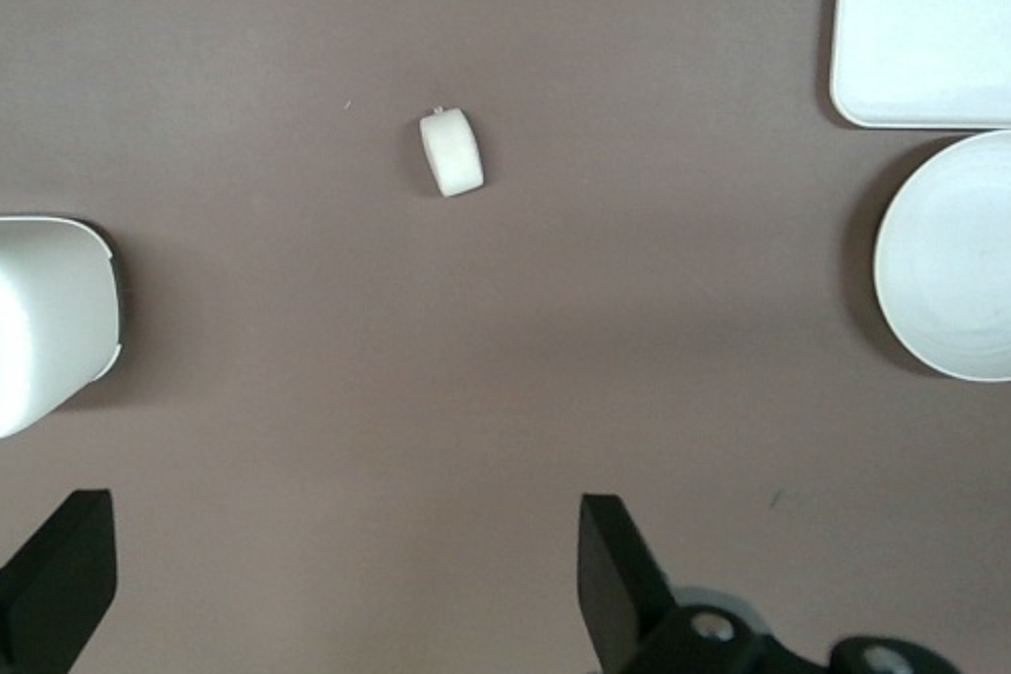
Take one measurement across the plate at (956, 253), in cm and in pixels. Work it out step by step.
True size ≈ 18.7 cm
Edges: (958, 143), (958, 375)
Apparent size = 375 − 143 = 232 px
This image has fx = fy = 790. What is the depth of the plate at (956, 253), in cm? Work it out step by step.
Distance from the camera = focal length × true size / apparent size = 790 × 18.7 / 232 = 63.7 cm
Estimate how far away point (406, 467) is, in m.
0.659
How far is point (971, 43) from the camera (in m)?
0.615
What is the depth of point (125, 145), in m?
0.626
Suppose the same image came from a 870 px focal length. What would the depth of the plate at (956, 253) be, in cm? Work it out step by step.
Distance from the camera = focal length × true size / apparent size = 870 × 18.7 / 232 = 70.1 cm
